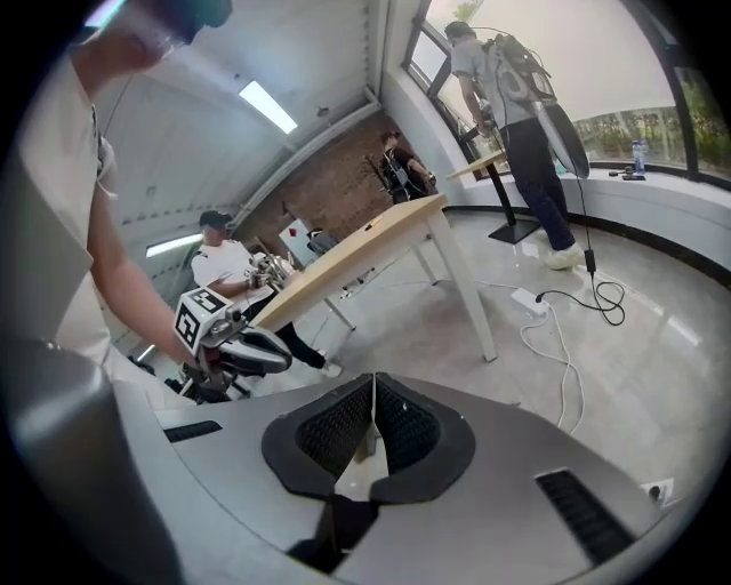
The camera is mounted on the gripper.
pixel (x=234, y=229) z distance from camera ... 2.996 m.
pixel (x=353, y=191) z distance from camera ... 3.007 m.
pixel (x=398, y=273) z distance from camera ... 2.047 m.
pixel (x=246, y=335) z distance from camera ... 0.239 m.
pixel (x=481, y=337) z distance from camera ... 0.592 m.
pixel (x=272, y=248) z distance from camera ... 3.317 m.
